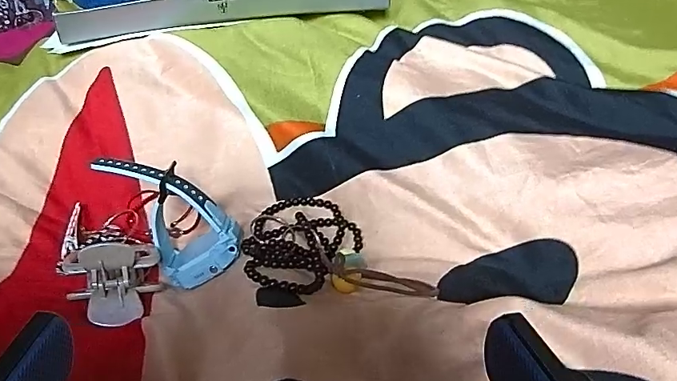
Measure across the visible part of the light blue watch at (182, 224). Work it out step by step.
True size ≈ 8.3 cm
Edge pixels: (144, 165), (216, 275)
Size in pixels = √((216 - 144)² + (275 - 165)²) = 131 px
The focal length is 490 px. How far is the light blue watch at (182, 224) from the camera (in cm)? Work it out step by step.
Depth = focal length × true size / size in pixels = 490 × 8.3 / 131 = 31.0 cm
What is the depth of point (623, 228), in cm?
26.7
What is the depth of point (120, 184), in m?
0.390
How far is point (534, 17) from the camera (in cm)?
42.6
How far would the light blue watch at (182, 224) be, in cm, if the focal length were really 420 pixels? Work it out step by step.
Depth = focal length × true size / size in pixels = 420 × 8.3 / 131 = 26.6 cm
